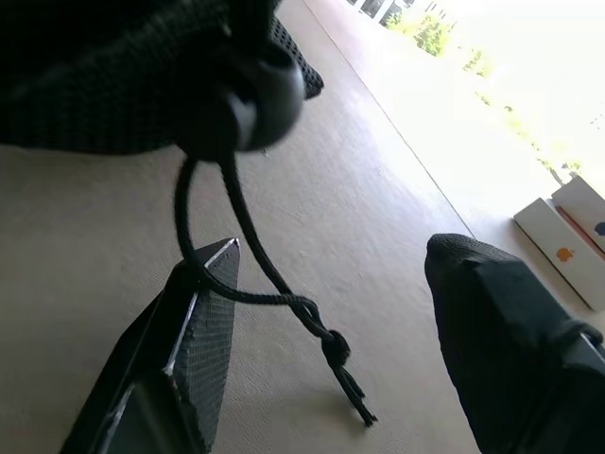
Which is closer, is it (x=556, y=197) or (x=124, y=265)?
(x=124, y=265)

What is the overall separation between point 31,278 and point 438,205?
0.220m

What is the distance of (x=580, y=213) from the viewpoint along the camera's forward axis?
0.297 metres

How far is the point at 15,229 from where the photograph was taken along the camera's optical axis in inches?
3.50

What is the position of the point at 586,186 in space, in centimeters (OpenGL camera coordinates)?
(23.9, 3.3, -30.4)

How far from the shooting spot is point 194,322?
6.6 cm

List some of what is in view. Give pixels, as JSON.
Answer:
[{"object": "hanging cord", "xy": [259, 298]}]

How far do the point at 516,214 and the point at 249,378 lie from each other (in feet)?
0.962

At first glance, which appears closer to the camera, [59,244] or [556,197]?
[59,244]

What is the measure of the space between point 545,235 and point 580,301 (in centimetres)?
5.3

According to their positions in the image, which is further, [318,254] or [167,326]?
[318,254]

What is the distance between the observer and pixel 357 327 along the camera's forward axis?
130 mm

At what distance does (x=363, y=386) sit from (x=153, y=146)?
95 mm

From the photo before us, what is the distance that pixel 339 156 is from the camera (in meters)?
0.206

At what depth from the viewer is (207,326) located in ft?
0.238

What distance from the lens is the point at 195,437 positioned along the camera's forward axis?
2.59 inches

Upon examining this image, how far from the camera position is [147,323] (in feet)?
0.220

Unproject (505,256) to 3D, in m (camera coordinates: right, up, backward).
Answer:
(0.042, -0.006, -0.075)
